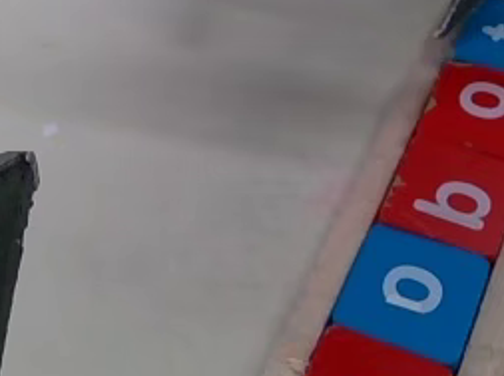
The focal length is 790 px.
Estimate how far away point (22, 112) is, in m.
0.243
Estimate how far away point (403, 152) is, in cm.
21.7
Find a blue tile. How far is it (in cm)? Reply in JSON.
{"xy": [413, 293], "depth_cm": 18.7}
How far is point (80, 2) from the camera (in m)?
0.274
